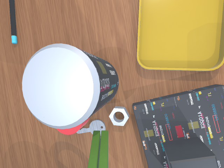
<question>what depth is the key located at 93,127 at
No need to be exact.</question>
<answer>about 227 millimetres</answer>
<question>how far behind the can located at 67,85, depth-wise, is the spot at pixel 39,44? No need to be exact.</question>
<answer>about 126 millimetres</answer>
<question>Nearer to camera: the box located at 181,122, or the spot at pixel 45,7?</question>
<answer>the box located at 181,122</answer>
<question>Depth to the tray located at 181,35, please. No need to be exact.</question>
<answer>about 193 millimetres</answer>
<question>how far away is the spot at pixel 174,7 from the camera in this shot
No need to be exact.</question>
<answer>about 193 millimetres</answer>
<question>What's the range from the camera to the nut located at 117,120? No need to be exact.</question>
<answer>about 213 millimetres</answer>
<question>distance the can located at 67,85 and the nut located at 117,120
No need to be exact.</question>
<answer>about 121 millimetres</answer>
